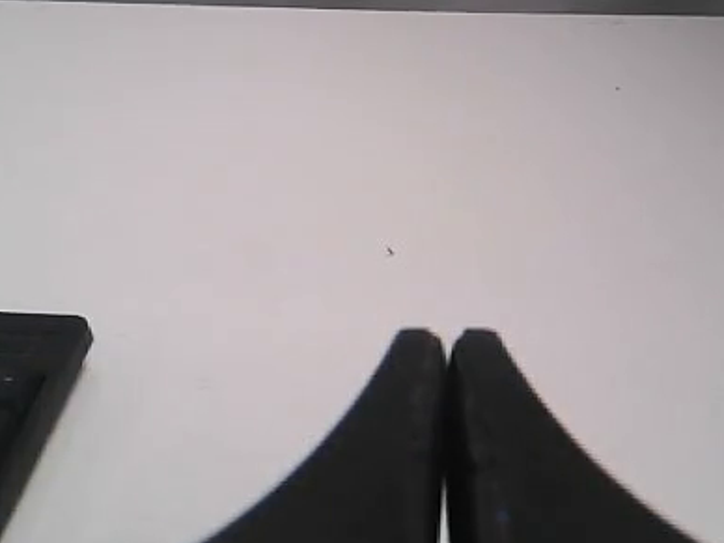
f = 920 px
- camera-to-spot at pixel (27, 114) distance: 51.5 cm
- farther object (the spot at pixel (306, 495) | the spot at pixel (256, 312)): the spot at pixel (256, 312)
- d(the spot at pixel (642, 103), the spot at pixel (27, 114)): 34.5 cm
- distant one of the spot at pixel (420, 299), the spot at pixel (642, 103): the spot at pixel (642, 103)
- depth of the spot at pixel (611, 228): 42.0 cm
